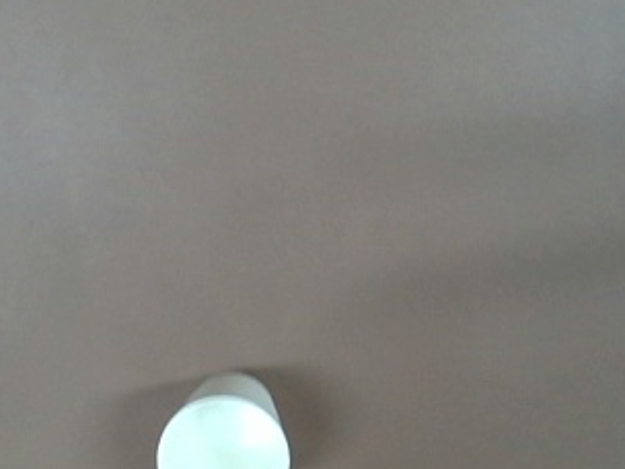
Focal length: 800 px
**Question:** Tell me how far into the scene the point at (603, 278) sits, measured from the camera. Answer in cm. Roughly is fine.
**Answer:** 54

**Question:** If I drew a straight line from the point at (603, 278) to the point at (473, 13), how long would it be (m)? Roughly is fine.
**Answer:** 0.19

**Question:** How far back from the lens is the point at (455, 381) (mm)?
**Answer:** 546

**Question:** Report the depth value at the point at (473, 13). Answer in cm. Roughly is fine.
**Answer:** 51

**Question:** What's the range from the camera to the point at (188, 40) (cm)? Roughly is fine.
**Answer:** 50

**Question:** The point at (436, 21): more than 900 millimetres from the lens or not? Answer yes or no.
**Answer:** No

